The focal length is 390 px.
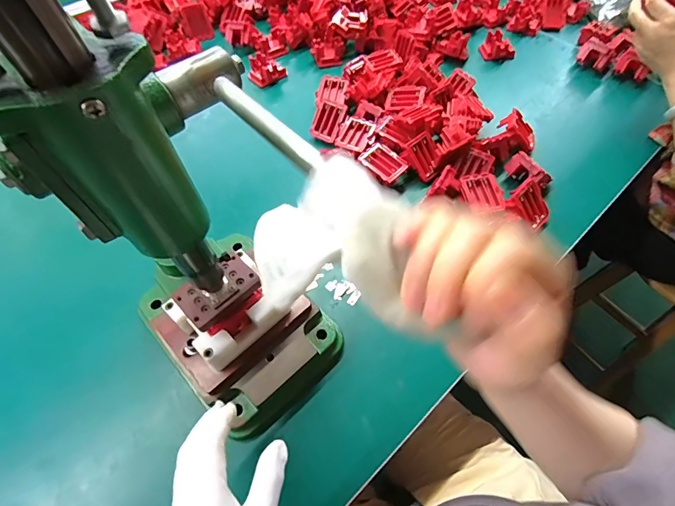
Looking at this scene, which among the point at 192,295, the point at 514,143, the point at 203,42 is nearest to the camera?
the point at 192,295

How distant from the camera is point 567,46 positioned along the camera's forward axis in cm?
79.9

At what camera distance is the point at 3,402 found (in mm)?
450

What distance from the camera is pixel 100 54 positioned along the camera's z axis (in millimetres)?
202

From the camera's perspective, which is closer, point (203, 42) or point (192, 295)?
point (192, 295)

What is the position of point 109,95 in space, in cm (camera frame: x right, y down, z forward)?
(-11.0, -7.6, 19.6)

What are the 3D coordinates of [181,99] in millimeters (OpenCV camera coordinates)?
(-107, -106, 277)

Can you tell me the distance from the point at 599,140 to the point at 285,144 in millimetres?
685

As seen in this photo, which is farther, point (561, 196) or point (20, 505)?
point (561, 196)

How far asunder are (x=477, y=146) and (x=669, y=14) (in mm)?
332

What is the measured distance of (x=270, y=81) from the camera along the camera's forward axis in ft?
2.432

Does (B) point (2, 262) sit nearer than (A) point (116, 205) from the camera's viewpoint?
No

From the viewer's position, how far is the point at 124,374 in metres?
0.461

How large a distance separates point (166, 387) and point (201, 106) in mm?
325

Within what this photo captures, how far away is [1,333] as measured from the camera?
19.21 inches

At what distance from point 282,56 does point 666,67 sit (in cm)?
68.8

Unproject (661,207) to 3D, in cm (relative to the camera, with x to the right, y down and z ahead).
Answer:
(55.5, -7.8, 62.9)

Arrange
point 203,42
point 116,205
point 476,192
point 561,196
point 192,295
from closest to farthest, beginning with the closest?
point 116,205 < point 192,295 < point 476,192 < point 561,196 < point 203,42

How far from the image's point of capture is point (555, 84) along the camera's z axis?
2.364 ft

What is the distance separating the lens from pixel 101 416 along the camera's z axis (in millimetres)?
439

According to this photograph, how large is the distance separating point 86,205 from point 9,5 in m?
0.110

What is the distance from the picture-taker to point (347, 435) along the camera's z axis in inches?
16.52

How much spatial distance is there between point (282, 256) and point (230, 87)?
131mm
